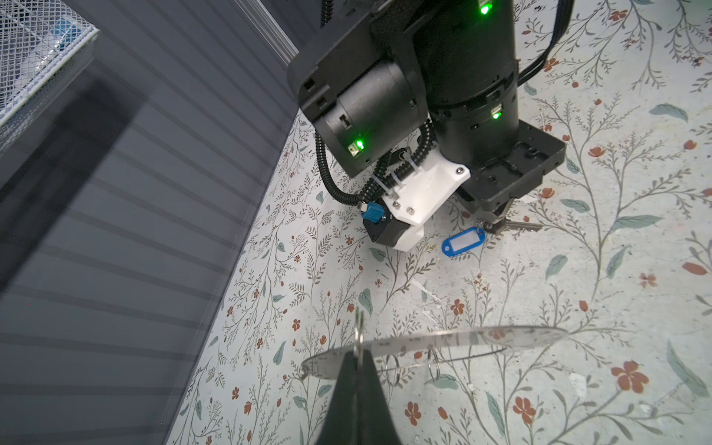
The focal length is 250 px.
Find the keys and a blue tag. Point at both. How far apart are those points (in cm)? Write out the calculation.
Keys: pixel (520, 227), depth ≈ 25.8 cm
Blue tag: pixel (462, 240), depth ≈ 28.4 cm
Gap in the image plane ≈ 5.2 cm
Depth gap = 28.4 - 25.8 = 2.6 cm
Distance = sqrt(gap in the image plane^2 + depth gap^2) = sqrt(5.2^2 + 2.6^2) = 5.8 cm
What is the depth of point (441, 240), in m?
0.302
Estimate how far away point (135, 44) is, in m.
0.466
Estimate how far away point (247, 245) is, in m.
0.563
